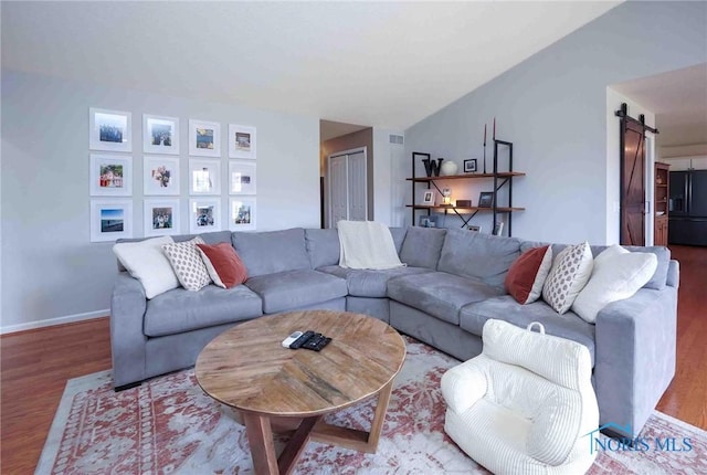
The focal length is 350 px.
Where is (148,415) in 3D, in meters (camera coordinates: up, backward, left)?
(-0.94, -1.86, 1.08)

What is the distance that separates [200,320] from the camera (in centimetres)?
233

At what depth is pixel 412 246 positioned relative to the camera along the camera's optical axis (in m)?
3.70

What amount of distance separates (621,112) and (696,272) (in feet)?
10.4

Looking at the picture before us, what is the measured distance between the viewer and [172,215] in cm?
385

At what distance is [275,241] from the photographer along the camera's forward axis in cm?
339

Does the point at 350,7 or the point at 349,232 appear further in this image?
the point at 349,232

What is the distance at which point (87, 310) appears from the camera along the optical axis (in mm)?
3480

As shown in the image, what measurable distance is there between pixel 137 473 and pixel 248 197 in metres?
3.27

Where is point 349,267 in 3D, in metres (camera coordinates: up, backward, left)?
(-0.30, -3.48, 0.04)

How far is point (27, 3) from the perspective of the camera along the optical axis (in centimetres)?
240

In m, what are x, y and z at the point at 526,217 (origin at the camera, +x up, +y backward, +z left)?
(0.26, -4.40, -2.16)

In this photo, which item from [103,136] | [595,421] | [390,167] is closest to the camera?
[595,421]

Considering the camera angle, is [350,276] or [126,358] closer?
[126,358]

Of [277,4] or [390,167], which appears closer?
[277,4]

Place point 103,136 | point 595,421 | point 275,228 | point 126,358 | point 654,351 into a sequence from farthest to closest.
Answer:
point 275,228
point 103,136
point 126,358
point 654,351
point 595,421

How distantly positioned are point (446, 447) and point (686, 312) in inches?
133

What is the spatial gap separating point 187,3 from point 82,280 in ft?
8.83

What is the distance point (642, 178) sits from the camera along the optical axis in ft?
14.7

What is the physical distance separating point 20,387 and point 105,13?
2596 millimetres

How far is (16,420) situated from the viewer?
1.85 meters

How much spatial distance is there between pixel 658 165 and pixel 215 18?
25.5ft

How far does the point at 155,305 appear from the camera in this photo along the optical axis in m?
2.23
